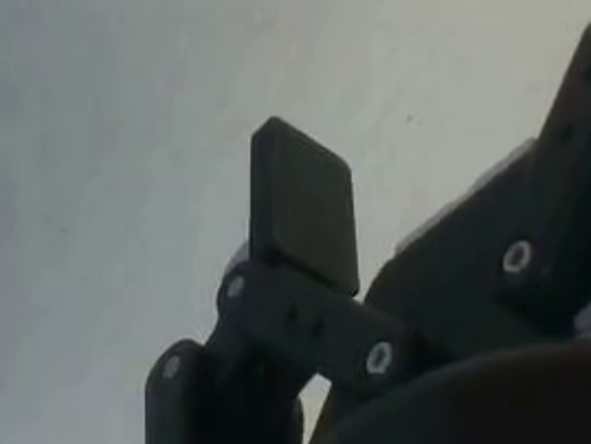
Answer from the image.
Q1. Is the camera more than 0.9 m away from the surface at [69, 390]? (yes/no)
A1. No

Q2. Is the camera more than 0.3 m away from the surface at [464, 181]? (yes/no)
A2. Yes

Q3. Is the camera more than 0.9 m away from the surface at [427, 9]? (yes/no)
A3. No

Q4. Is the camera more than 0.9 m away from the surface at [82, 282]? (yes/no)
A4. No

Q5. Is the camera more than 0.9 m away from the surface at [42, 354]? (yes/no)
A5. No

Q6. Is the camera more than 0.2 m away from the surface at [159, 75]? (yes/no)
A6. Yes

